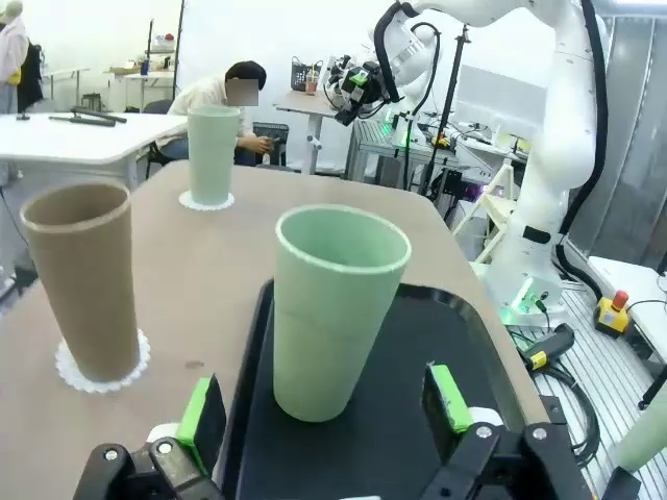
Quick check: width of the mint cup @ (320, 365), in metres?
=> 0.072 m
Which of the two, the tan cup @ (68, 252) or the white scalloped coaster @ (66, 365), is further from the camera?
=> The white scalloped coaster
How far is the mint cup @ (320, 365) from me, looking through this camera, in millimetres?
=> 245 mm
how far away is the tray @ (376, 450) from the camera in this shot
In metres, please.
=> 0.271 m
